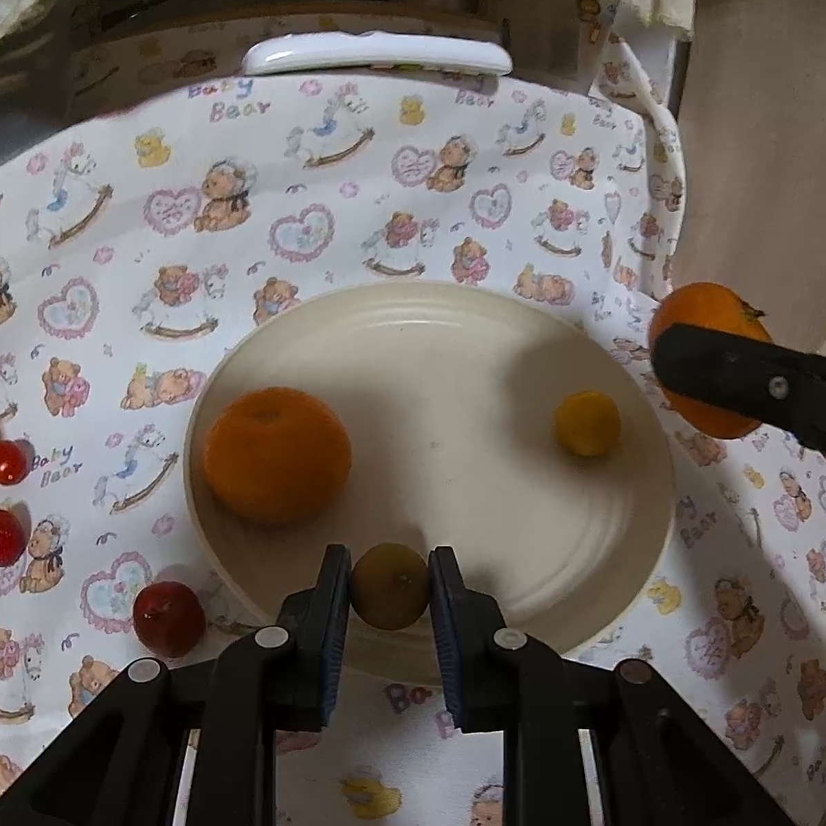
(1) How wide should I open the fingers to get around the large orange at (277, 451), in mm? Just the number.
Solution: 48
(2) In this image, which is closer: the cream plate at (445, 385) or the large orange at (277, 451)?
Solution: large orange
